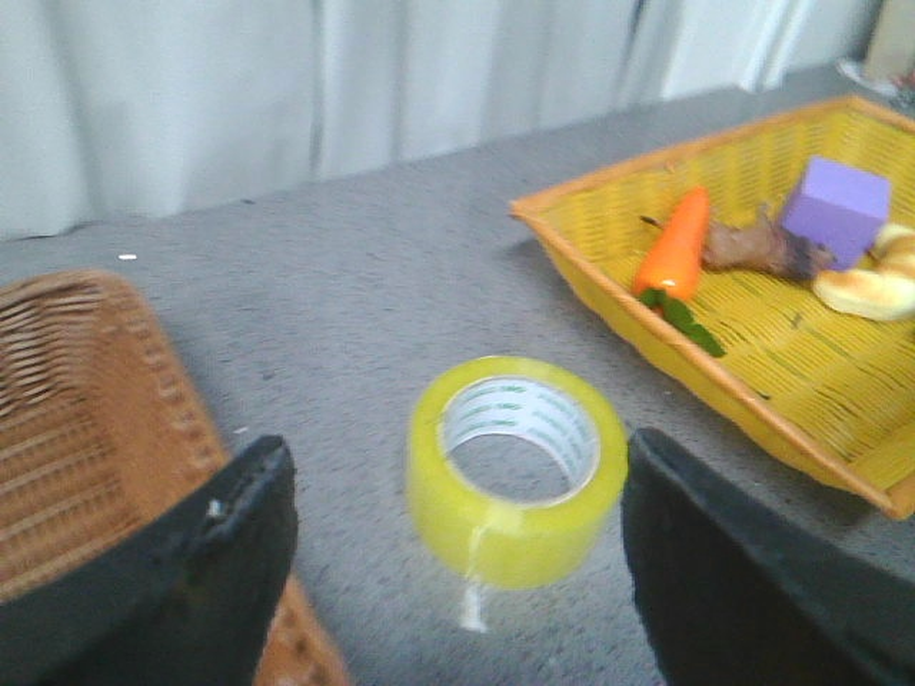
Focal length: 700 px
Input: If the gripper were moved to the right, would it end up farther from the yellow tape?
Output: no
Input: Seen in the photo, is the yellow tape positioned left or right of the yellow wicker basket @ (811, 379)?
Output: left
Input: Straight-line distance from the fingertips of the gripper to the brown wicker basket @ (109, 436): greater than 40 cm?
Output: no
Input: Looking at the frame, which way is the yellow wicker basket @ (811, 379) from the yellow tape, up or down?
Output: up
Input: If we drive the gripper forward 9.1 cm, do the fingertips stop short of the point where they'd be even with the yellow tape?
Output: yes
